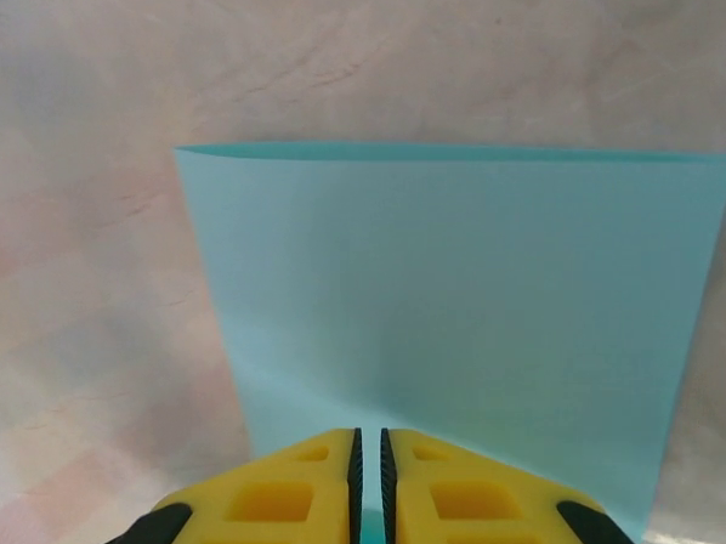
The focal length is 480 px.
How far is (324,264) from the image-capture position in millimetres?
100

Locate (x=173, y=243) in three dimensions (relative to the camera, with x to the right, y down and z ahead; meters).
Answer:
(-0.050, -0.007, 0.125)

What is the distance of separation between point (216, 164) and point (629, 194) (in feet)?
0.27

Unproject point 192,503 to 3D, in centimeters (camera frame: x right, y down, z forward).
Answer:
(-2.3, 3.1, 6.3)

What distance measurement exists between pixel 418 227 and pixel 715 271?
44 mm

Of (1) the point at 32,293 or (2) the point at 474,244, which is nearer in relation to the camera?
(2) the point at 474,244

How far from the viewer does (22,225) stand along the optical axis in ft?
0.55

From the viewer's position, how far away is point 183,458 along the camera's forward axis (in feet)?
0.55

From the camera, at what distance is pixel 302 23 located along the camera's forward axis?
0.269ft

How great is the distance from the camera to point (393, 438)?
8.3 centimetres

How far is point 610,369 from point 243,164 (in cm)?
8.0

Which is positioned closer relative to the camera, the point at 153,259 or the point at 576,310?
the point at 576,310

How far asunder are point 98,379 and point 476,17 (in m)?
0.18

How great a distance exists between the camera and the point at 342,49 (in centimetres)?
8.0

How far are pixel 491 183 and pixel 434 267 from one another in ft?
0.06

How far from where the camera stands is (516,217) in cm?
7.5

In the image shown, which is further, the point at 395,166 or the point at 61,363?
the point at 61,363

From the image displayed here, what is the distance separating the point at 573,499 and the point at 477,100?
58mm

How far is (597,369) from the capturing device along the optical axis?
0.08 metres

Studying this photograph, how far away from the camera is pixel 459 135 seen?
7.5 cm

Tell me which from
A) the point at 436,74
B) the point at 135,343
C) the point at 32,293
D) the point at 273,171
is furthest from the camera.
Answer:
the point at 32,293

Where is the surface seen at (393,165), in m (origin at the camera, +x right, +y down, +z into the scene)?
(0.005, -0.018, 0.083)

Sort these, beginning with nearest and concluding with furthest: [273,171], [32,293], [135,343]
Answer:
[273,171], [135,343], [32,293]
